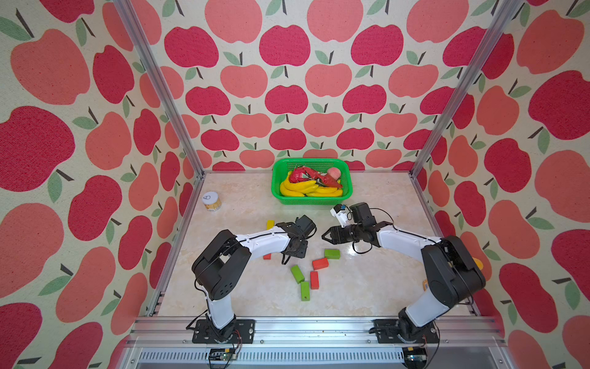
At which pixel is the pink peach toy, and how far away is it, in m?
(336, 172), 1.135 m
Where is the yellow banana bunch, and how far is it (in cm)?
(311, 188), 104.9 cm
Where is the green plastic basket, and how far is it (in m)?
(281, 167), 1.153 m
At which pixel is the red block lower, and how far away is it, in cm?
(314, 275), 86.3 cm
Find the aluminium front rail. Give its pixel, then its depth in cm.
(488, 348), 73.0 cm
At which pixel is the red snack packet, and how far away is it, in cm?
(299, 174), 110.4 cm
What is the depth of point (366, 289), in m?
0.852
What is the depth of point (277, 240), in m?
0.620
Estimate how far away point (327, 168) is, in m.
1.185
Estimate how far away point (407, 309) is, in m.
0.653
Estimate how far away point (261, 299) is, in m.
0.829
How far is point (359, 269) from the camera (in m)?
0.898
